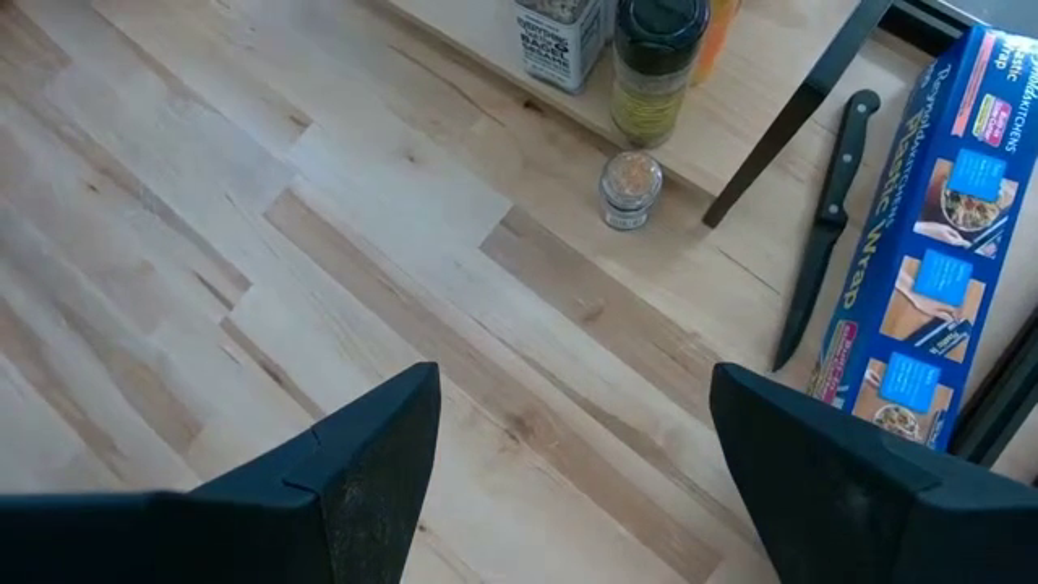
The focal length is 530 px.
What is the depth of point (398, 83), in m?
0.427
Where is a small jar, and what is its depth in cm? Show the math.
Pixel: (633, 172)
Edge pixels: (600, 190), (660, 190)
Span in pixels = 660 − 600 = 60 px
Real span ≈ 3.8 cm
Depth = focal length × real span ÷ span in pixels = 530 × 3.8 ÷ 60 = 33.6 cm
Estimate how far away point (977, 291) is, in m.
0.297
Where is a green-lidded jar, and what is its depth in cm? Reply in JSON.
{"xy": [660, 25], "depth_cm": 24.7}
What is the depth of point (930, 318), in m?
0.297
